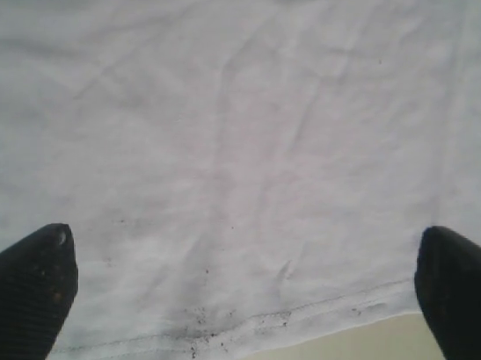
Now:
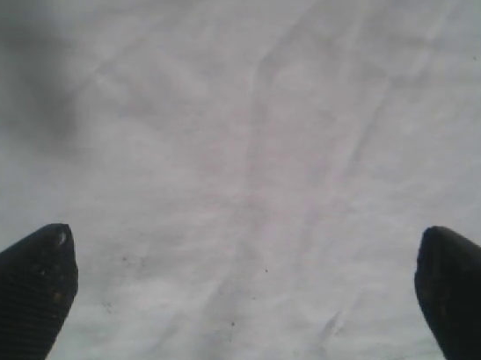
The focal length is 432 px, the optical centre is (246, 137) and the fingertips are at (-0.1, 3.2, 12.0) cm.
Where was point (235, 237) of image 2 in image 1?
[207, 202]
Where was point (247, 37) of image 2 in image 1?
[214, 48]
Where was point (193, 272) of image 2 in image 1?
[176, 231]
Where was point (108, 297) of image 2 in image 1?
[108, 253]
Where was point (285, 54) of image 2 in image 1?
[242, 60]
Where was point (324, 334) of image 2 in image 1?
[279, 278]
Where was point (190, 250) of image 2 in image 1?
[173, 213]
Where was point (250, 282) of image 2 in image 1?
[220, 237]
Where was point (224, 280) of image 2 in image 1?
[199, 237]
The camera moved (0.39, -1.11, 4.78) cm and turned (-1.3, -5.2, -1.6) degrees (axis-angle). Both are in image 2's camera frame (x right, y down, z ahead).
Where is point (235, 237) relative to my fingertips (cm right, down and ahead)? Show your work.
In image 1: (207, 202)
Lens distortion: small
Without the rotation = (207, 202) rotated by (1.3, 5.2, 1.6) degrees = (245, 191)
Shift in y = 191 - 237 = -46 px
Pixels from centre = 191 - 137 = 54 px
Depth = (focal length × move down - pixels from centre × move ahead) / shift = (432 × (-1.11) - 54 × 4.78) / (-46) = (-479.52 - 258.12) / (-46) = -737.64 / (-46) = 16.0 cm
Right of the camera = (x - centre x) × depth / focal length = (235 - 246) × 16.0 / 432 = -0.4 cm
Down from the camera = (y - centre y) × depth / focal length = (237 - 137) × 16.0 / 432 = 3.7 cm
From the fingertips = (right, down, depth) - fingertips = (-0.4, 3.7, 16.0) - (-0.1, 3.2, 12.0) = (-0.3, 0.5, 4.0) cm
Between the fingers? no
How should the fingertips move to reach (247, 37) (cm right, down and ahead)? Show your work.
In image 1: (214, 48)
Lens distortion: small
Without the rotation = (214, 48) rotated by (1.3, 5.2, 1.6) degrees = (256, 38)
Shift in x = 256 - 247 = 9 px, too small to triangulate
Depth by eye ≈ 14.1 cm
Right of the camera = (x - centre x) × depth / focal length = (247 - 246) × 14.1 / 432 = 0.0 cm
Down from the camera = (y - centre y) × depth / focal length = (37 - 137) × 14.1 / 432 = -3.3 cm
From the fingertips = (right, down, depth) - fingertips = (0.0, -3.3, 14.1) - (-0.1, 3.2, 12.0) = (0.1, -6.5, 2.1) cm
Between the fingers? no
